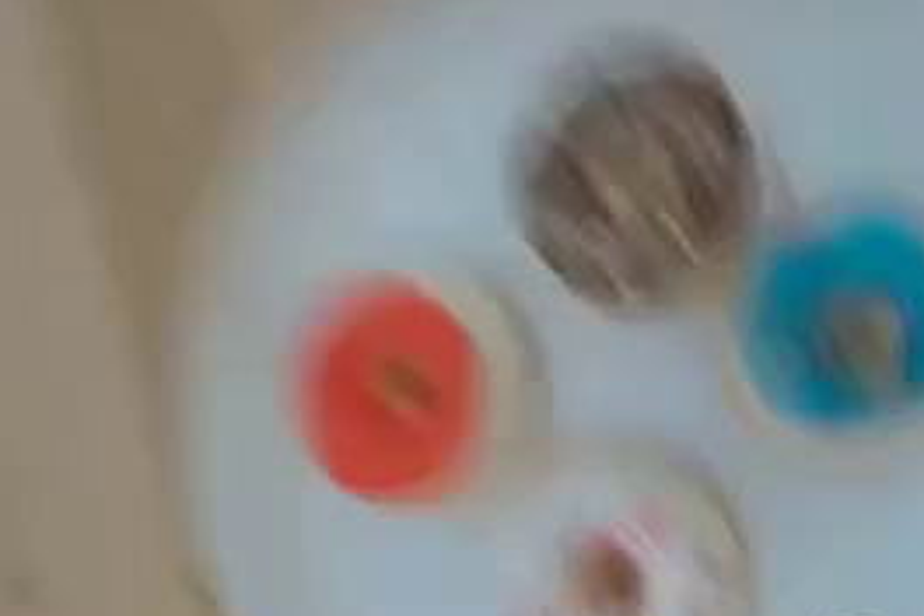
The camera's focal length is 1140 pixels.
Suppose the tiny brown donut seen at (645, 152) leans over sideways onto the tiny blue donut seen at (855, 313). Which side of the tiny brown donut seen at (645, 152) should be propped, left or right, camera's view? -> Right
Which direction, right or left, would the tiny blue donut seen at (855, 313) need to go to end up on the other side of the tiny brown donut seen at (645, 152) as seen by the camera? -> Left
